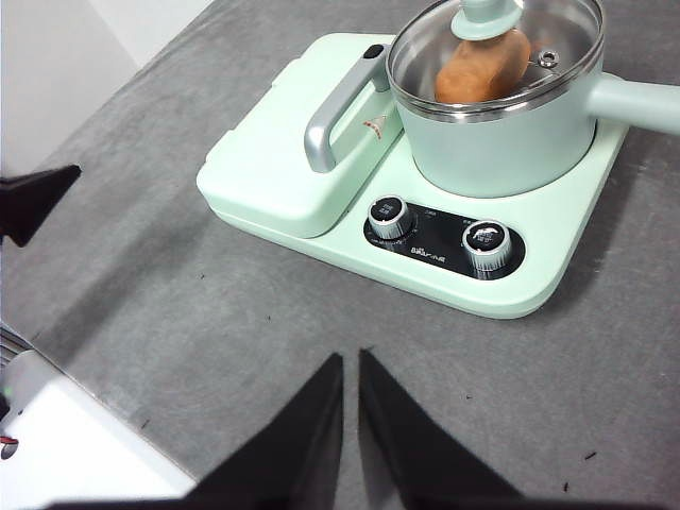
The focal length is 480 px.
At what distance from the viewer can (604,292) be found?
370mm

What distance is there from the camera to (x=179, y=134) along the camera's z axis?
2.319 ft

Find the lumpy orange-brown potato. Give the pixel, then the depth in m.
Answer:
(480, 69), 0.357 m

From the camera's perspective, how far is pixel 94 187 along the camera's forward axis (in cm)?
69.3

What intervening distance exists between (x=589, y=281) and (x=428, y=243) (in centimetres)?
12.9

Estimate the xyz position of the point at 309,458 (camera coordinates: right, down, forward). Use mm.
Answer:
(-6, 32, 75)

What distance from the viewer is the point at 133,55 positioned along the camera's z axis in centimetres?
148.3

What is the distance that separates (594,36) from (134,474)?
1.604ft

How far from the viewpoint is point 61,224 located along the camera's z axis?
0.66 m

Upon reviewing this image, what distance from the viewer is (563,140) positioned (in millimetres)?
351

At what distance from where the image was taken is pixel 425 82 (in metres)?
0.39

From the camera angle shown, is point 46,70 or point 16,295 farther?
point 46,70

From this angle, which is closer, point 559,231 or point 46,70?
point 559,231

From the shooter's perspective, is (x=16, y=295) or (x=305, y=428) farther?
(x=16, y=295)

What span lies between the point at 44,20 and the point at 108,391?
1256 millimetres

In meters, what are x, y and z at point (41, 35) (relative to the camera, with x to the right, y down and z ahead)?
(-0.823, -0.586, 1.284)

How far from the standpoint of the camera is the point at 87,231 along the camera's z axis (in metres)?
0.63

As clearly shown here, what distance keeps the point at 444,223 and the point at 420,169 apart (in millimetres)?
66
